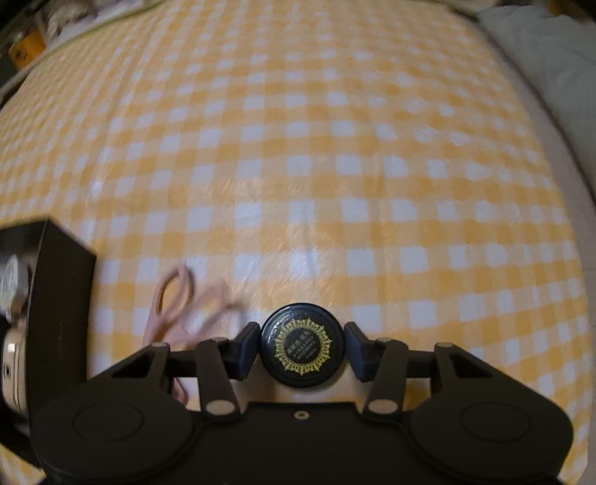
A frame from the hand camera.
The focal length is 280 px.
Is the round black tin at (x=303, y=335) at less than 20 cm from the camera?
yep
For the point at (x=152, y=43) and the point at (x=186, y=153), which is farther from the camera? Reply in plain English.
That would be the point at (x=152, y=43).
What depth does the camera see the point at (x=199, y=212) at? Reply in plain English.
That's 19.1 cm.
Give the 3D distance separating the round black tin at (x=303, y=335) and the point at (x=162, y=318). Reply in plain English.
It comes to 10.2 cm.
Estimate how far the point at (x=186, y=153) lies from the point at (x=262, y=25) in the physical scene. Reply in plain English.
Around 22.8 cm, point to point.
From where the camera sits, does the point at (x=83, y=277) lie nearer than the point at (x=131, y=122)?
yep
